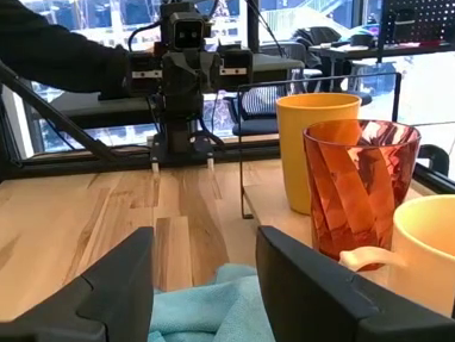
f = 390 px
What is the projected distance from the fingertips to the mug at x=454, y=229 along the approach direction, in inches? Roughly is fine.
~4 inches
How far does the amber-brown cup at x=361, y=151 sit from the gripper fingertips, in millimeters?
~216 millimeters
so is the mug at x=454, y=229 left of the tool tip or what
no
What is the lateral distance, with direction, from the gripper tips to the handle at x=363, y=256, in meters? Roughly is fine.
right 0.09 meters
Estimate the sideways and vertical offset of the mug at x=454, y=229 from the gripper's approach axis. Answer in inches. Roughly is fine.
right 6 inches, down 2 inches
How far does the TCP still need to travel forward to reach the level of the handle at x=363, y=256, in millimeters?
~83 millimeters
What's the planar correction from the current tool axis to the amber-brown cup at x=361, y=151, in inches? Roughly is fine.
right 5 inches, down 1 inch
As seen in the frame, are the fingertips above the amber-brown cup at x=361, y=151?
no
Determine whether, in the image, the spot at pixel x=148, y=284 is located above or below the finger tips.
below
